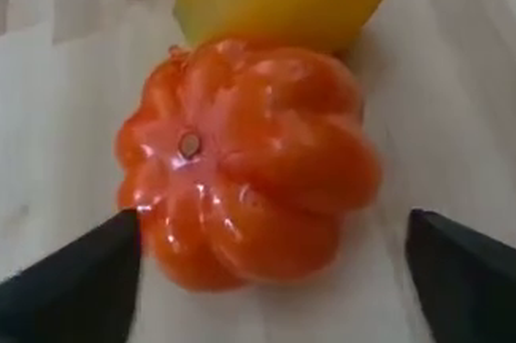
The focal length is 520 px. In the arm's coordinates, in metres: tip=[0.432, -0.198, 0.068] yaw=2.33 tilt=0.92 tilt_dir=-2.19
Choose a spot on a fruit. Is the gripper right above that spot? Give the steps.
Fruit: pixel (248, 159)
Going straight down, the gripper lands at: (297, 270)
Error right in the image: about -0.008 m
Error up in the image: about 0.022 m
Image right, in the arm's axes = (cos(yaw), sin(yaw)) = (cos(2.33), sin(2.33)) = (-0.688, 0.725)
Image up, in the arm's axes = (-sin(yaw), cos(yaw)) = (-0.725, -0.688)
Move = error right * image right + error up * image up = -0.008 * (-0.688, 0.725) + 0.022 * (-0.725, -0.688) = (-0.010, -0.021) m
Goal = tip + move = (0.432, -0.198) + (-0.010, -0.021) = (0.422, -0.219) m
Distance to move = sqrt((-0.010)^2 + (-0.021)^2) = 0.023 m
Lined up (within 0.02 m)? 0.023 >= 0.02, so no
